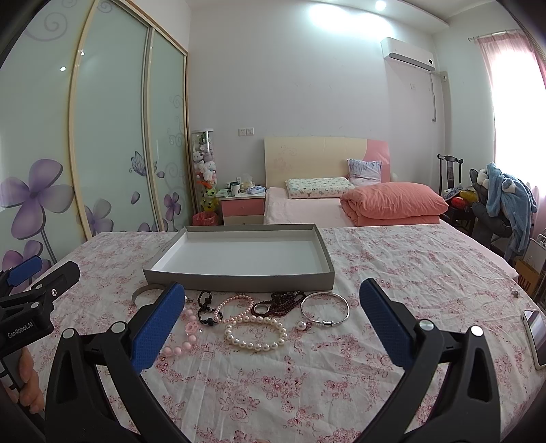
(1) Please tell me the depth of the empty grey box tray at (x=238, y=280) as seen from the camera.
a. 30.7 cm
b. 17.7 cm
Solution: a
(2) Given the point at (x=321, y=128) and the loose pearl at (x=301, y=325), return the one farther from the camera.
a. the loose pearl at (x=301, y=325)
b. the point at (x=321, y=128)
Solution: b
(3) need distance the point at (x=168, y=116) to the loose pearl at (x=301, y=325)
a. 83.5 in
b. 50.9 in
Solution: a
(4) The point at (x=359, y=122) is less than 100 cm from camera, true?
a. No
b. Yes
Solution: a
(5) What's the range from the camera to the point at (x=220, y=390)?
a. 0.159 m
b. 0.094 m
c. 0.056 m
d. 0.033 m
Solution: a
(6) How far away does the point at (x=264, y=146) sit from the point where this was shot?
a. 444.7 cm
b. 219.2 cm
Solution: b
